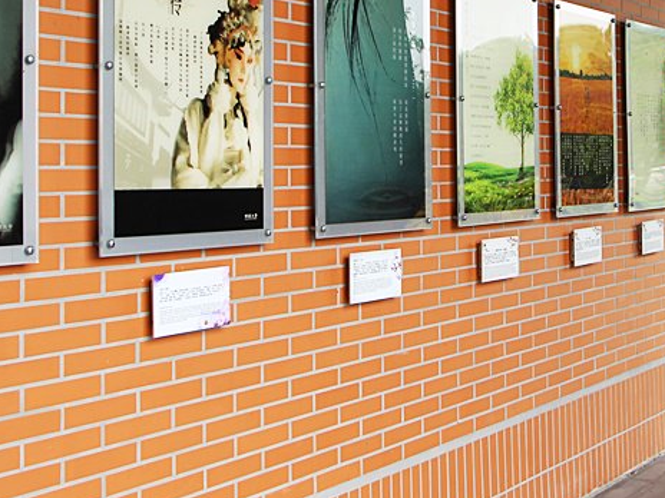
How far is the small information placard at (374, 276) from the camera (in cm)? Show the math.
Edges: (374, 250), (374, 301)
Physical size ≈ 16.3 cm
Apparent size = 301 − 250 = 51 px
Focal length ≈ 1190 px
Distance = focal length × physical size / apparent size = 1190 × 16.3 / 51 = 380.3 cm
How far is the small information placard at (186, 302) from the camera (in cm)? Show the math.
Edges: (150, 302), (230, 302)
Physical size ≈ 20.6 cm
Apparent size = 230 − 150 = 80 px
Distance = focal length × physical size / apparent size = 1190 × 20.6 / 80 = 306.4 cm
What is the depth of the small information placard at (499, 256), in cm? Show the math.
Edges: (499, 237), (499, 281)
Physical size ≈ 16.7 cm
Apparent size = 281 − 237 = 44 px
Distance = focal length × physical size / apparent size = 1190 × 16.7 / 44 = 451.7 cm
